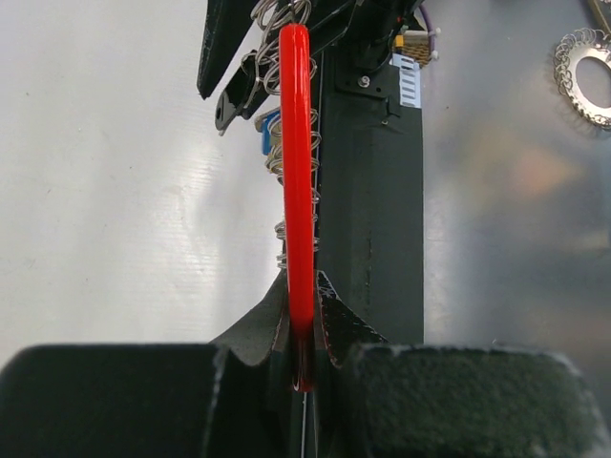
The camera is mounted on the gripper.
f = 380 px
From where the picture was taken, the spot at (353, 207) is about 42.3 cm away.
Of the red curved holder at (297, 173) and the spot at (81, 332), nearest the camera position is the red curved holder at (297, 173).
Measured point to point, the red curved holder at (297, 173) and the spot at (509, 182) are 49.2 cm apart.
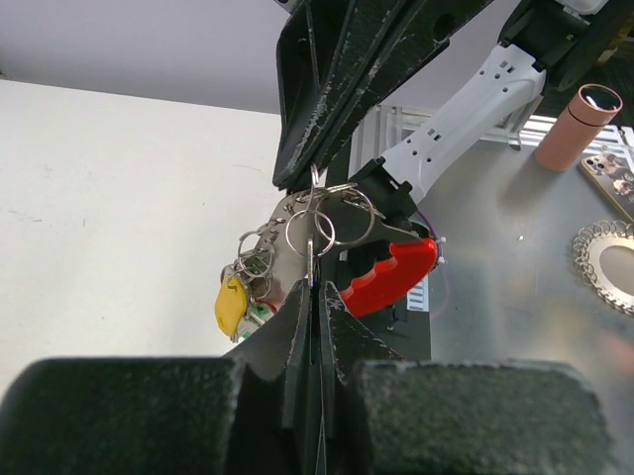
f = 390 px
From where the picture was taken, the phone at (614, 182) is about 65.1 cm away.
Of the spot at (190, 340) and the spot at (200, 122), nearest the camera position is the spot at (190, 340).
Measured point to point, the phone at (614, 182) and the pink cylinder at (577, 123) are 14.3 cm apart.
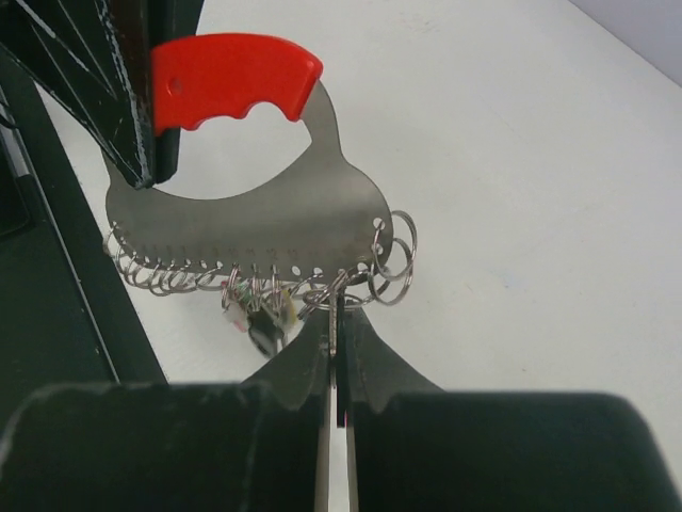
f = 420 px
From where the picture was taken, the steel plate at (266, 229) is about 15.3 cm away.
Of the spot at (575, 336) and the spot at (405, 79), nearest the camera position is the spot at (575, 336).
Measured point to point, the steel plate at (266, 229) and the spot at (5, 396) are 30.3 cm apart.
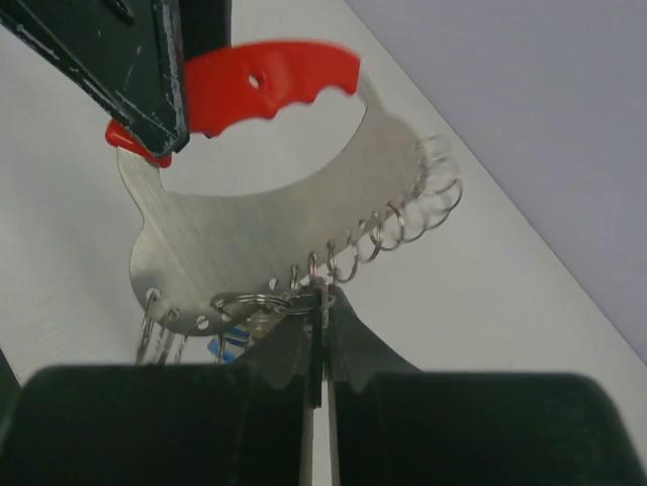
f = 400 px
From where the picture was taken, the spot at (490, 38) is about 60.6 cm away.
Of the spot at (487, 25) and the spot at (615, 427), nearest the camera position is the spot at (615, 427).
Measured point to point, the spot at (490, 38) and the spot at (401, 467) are 71.5 cm apart.
